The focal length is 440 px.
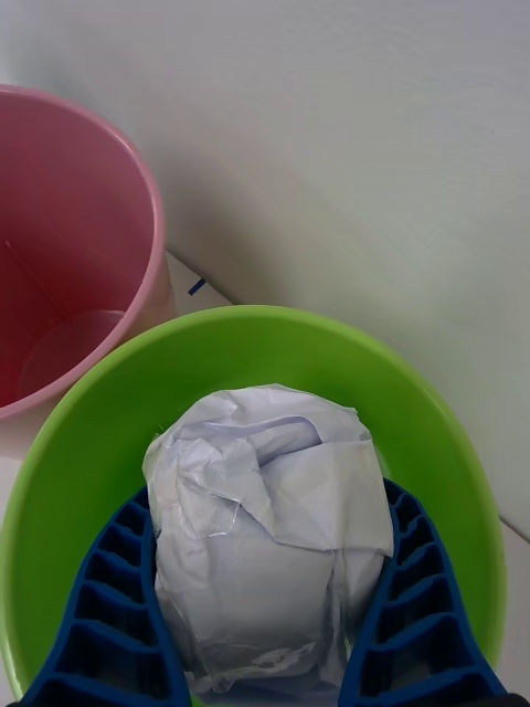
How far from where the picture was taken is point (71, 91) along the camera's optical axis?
0.341 m

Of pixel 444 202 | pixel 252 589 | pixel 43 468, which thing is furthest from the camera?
pixel 444 202

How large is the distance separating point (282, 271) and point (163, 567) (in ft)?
0.849

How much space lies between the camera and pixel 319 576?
0.300 ft

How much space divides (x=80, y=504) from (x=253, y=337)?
0.097m

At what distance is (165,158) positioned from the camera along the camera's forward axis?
32.2 cm

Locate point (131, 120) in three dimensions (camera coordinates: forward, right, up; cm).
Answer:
(31.6, -9.4, 17.3)

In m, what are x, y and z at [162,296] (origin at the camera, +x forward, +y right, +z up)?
(0.195, -0.044, 0.027)

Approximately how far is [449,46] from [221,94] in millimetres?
131

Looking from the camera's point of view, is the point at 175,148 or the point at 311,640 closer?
the point at 311,640

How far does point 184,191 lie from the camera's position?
0.336 meters

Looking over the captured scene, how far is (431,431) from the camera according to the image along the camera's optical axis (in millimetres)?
172

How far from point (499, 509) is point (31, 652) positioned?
1.174 ft

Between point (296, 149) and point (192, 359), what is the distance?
13.2 centimetres

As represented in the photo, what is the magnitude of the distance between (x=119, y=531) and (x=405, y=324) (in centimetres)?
22.2

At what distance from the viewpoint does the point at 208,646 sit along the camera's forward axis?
9.1 cm

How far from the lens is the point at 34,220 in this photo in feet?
0.917

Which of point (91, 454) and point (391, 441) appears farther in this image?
point (391, 441)

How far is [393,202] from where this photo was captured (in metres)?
0.217

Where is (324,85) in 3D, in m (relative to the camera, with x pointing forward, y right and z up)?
(0.198, 0.029, 0.125)

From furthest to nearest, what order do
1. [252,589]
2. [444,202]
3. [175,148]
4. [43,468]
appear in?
[175,148], [444,202], [43,468], [252,589]

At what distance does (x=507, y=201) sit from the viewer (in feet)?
0.585
